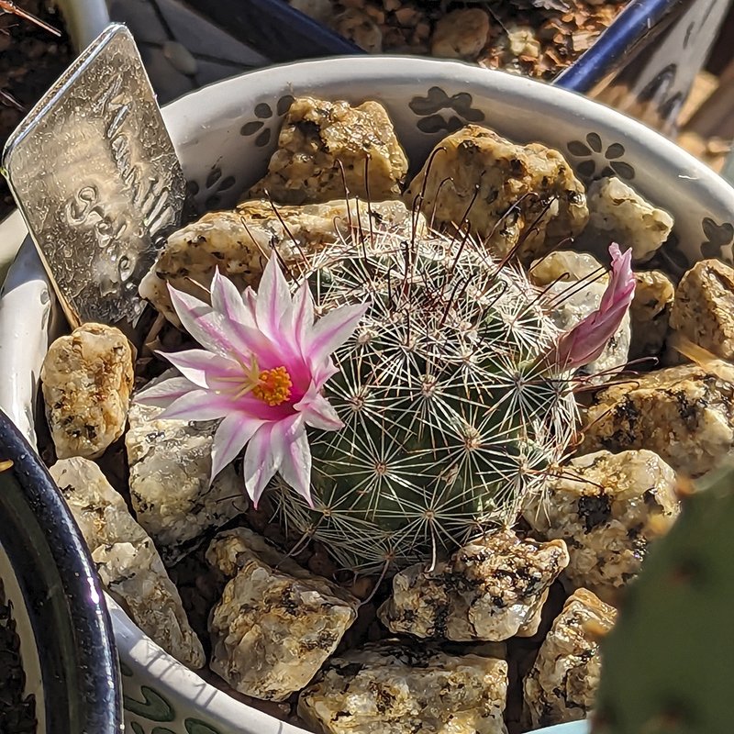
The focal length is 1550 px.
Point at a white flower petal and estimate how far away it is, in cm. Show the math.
Position in the image: (272, 300)
Edge pixels: (272, 339), (273, 253)
Span in pixels = sqrt((273 - 272)^2 + (339 - 253)^2) = 86 px
Actual span: about 1.1 cm
Depth = focal length * actual span / span in pixels = 1550 * 1.1 / 86 = 19.8 cm
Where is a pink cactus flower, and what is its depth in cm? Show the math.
Position in the image: (256, 375)
Edge pixels: (256, 506), (271, 258)
Span in pixels = sqrt((271 - 256)^2 + (506 - 258)^2) = 248 px
Actual span: about 3.1 cm
Depth = focal length * actual span / span in pixels = 1550 * 3.1 / 248 = 19.4 cm
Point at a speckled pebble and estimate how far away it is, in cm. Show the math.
Position in the image: (477, 591)
Edge pixels: (382, 618), (567, 563)
Span in pixels = sqrt((567 - 382)^2 + (618 - 563)^2) = 193 px
Actual span: about 2.6 cm
Depth = focal length * actual span / span in pixels = 1550 * 2.6 / 193 = 20.9 cm
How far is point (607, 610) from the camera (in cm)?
21.1
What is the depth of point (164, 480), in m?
0.22
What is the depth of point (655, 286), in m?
0.24
